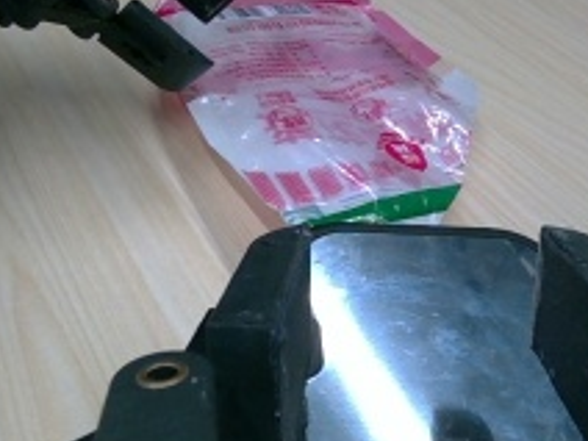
depth check: the spot at pixel (278, 162) beyond the spot at pixel (284, 334)?
[A] Yes [B] No
A

depth check: the spot at pixel (497, 59) beyond the spot at pixel (148, 336)?
[A] Yes [B] No
A

depth check: the spot at pixel (275, 73) beyond the spot at pixel (18, 234)?
[A] No [B] Yes
B

Tell me how far into the scene the spot at pixel (417, 126) sits, measured from the camera.
[A] 456 mm [B] 285 mm [C] 179 mm [D] 112 mm
B

Please compute the straight-line distance between the spot at pixel (278, 162) and the spot at pixel (497, 59).
[A] 220 mm [B] 118 mm
A

